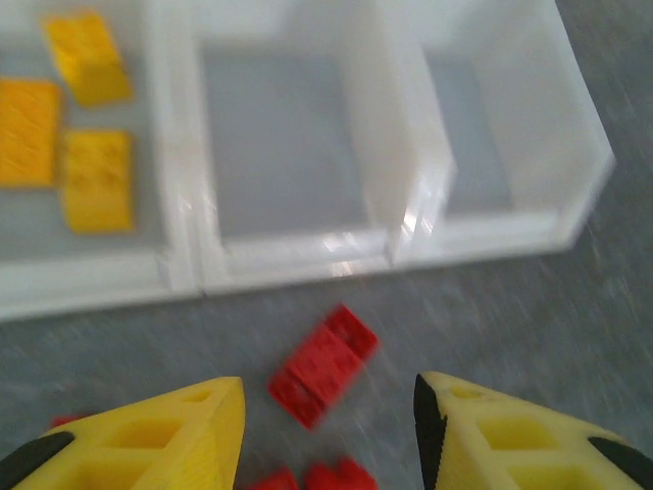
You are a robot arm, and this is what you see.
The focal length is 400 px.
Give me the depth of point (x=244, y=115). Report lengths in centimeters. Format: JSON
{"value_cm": 27.1}

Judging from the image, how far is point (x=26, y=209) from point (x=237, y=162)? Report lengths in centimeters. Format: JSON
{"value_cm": 12.2}

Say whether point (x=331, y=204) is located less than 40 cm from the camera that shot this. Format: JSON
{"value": true}

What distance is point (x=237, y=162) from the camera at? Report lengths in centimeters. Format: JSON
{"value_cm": 26.1}

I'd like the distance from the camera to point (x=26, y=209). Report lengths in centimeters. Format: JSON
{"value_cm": 22.4}

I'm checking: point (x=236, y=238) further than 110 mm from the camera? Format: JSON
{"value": true}

